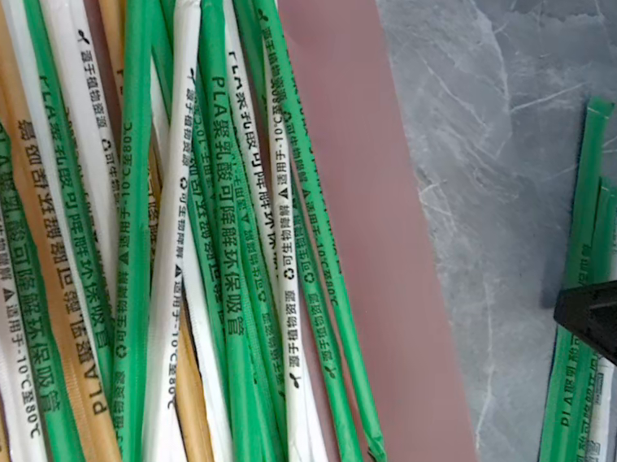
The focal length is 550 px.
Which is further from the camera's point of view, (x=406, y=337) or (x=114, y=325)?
(x=406, y=337)

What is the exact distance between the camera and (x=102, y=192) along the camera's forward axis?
175mm

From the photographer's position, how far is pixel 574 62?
35.6 cm

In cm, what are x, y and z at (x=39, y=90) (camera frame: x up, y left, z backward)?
(4.4, 8.9, -16.6)

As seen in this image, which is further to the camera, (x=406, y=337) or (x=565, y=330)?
(x=565, y=330)

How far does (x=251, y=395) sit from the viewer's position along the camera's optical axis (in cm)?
19.5

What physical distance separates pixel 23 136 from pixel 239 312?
92mm

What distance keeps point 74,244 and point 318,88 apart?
116 millimetres

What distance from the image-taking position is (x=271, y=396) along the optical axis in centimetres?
20.9

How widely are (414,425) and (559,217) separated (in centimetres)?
15.6

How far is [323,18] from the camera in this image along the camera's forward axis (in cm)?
22.4

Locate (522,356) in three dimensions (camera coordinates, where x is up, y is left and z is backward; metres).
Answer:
(-0.059, -0.101, -0.306)

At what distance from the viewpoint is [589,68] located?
0.364m

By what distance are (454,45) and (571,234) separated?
4.62 inches

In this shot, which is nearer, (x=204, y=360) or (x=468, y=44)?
(x=204, y=360)

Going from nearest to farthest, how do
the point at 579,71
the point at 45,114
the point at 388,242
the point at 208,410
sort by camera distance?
the point at 45,114 < the point at 208,410 < the point at 388,242 < the point at 579,71

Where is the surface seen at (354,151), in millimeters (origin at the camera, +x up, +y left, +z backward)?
(29, -15, -225)

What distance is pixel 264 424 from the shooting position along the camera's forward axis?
203 millimetres

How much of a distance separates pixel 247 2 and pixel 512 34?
0.172 meters

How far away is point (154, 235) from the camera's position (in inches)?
7.23

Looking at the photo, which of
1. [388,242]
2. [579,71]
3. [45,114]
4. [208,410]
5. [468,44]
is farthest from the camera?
[579,71]

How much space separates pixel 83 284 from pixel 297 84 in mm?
119

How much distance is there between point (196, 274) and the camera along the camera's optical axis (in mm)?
192
